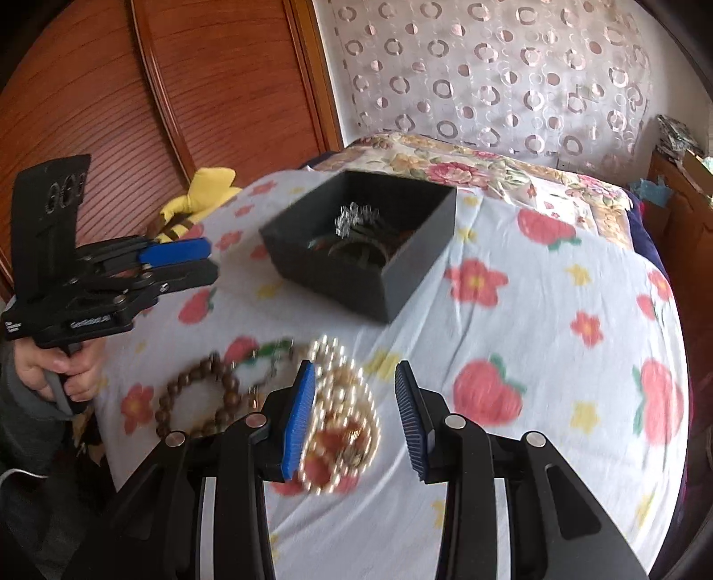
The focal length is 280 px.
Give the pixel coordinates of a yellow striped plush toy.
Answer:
(196, 201)

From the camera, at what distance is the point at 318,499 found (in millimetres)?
128

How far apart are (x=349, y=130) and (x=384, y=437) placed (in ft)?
7.966

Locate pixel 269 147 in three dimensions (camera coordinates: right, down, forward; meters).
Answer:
(-0.354, -0.636, 0.971)

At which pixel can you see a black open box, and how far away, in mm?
[361, 250], 245 mm

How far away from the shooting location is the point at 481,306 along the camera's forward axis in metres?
0.200

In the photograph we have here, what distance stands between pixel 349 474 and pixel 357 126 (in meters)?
2.398

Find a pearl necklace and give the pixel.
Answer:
[343,420]

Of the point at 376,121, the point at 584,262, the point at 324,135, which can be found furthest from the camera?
the point at 376,121

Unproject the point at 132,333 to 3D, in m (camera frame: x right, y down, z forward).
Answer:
(-0.271, 0.040, 0.251)

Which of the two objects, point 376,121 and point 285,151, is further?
point 376,121

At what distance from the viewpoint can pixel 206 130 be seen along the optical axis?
0.704 meters

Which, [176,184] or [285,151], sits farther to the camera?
[285,151]

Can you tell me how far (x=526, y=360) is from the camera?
162mm

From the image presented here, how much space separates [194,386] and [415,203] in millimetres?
259

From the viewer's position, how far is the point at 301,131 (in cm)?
108.0

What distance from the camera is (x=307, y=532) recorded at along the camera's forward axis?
11.4 cm

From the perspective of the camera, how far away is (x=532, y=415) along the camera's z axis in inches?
5.35

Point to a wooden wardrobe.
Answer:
(134, 89)

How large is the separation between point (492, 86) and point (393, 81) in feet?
2.384

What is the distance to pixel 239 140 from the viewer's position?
0.838 m

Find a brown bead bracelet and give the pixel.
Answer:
[201, 393]
